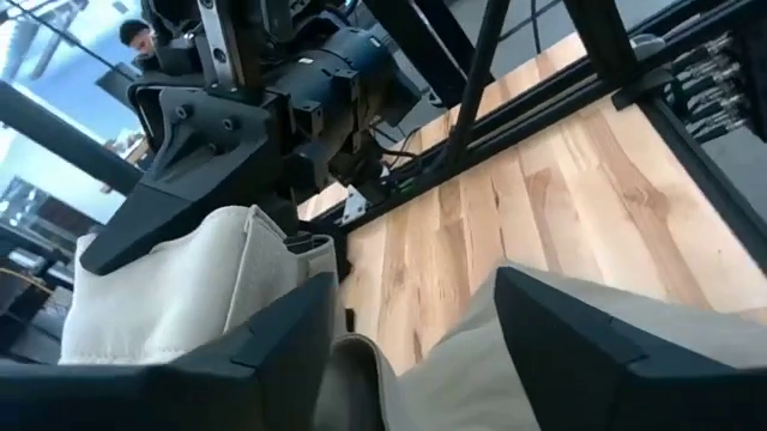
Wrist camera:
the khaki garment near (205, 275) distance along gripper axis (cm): 0.9
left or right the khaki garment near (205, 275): left
